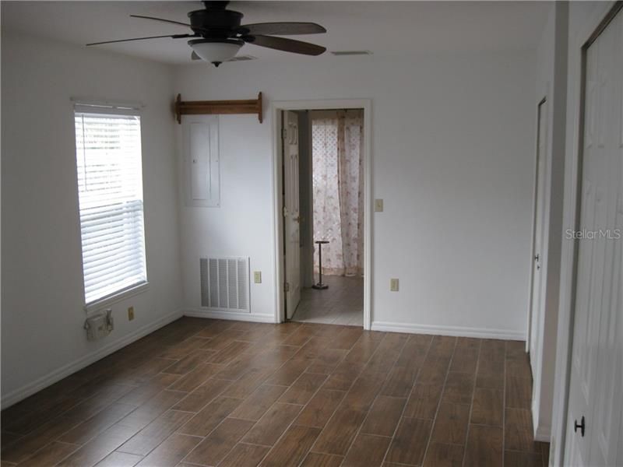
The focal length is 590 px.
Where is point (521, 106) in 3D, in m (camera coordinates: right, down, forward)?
(1.75, -1.06, 4.96)

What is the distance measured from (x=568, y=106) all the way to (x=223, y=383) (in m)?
3.07

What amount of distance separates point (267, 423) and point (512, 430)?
4.84ft

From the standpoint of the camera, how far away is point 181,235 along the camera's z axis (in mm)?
6004

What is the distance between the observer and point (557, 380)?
235 centimetres

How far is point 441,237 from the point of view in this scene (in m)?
5.27

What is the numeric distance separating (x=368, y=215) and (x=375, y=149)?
1.94 feet

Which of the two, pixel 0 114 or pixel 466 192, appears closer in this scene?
pixel 0 114

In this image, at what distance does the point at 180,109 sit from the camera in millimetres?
5777

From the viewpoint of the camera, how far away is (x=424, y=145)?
521cm

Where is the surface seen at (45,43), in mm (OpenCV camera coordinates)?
(-1870, -1339, 4180)

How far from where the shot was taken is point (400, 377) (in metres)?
4.43

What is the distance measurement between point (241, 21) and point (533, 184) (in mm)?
2790

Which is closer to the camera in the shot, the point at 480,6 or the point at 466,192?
the point at 480,6

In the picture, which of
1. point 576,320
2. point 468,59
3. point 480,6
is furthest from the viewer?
point 468,59

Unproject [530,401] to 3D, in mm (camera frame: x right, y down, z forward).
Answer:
(1453, 1113, 3941)

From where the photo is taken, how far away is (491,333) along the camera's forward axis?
5.27m

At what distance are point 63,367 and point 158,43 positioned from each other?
2543 millimetres

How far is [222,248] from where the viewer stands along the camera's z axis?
19.3 ft

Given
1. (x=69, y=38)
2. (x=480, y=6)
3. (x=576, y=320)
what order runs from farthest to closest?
(x=69, y=38), (x=480, y=6), (x=576, y=320)

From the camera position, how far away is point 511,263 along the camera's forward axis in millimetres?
5148

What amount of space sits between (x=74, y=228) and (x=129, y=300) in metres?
0.97
